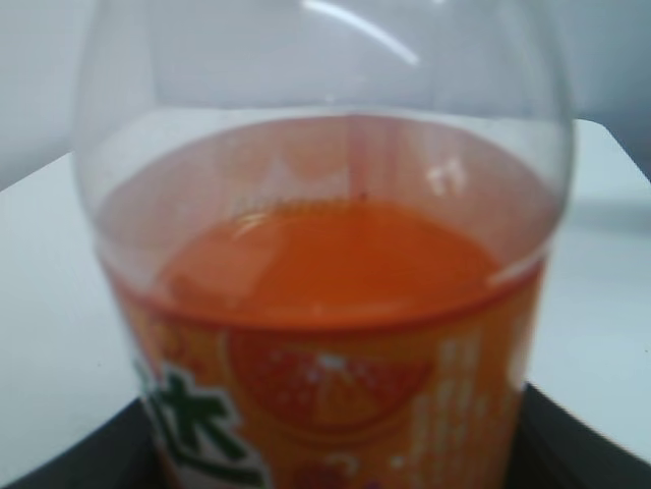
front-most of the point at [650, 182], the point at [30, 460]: the point at [30, 460]
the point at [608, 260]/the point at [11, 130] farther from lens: the point at [11, 130]
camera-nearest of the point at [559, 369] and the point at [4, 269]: the point at [559, 369]
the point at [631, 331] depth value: 0.264 m
